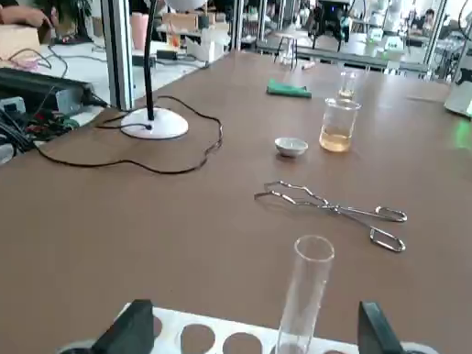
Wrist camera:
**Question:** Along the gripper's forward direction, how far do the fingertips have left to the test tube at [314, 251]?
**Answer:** Roughly 1.4 centimetres ahead of the tips.

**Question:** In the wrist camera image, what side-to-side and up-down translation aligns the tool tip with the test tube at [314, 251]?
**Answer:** Roughly 2.6 centimetres to the right and 2.0 centimetres up.

